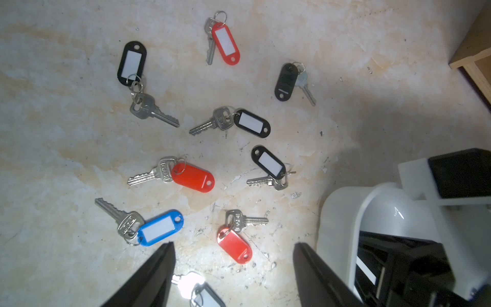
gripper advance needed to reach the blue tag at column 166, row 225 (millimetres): 69
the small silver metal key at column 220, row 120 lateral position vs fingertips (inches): left by 1
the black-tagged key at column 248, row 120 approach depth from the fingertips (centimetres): 14
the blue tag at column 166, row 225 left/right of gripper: left
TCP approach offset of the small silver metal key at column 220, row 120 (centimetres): 14
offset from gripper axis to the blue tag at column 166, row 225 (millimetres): left by 79 and down by 59
